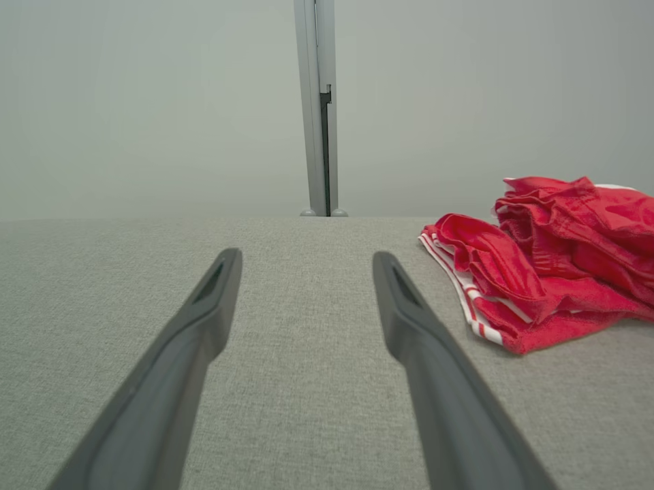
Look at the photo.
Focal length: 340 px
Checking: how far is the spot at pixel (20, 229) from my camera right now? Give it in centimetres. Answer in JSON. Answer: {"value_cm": 47.6}
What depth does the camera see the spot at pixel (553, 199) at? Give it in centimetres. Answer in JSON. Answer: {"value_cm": 25.2}
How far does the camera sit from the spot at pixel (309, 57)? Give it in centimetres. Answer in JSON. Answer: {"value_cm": 59.8}
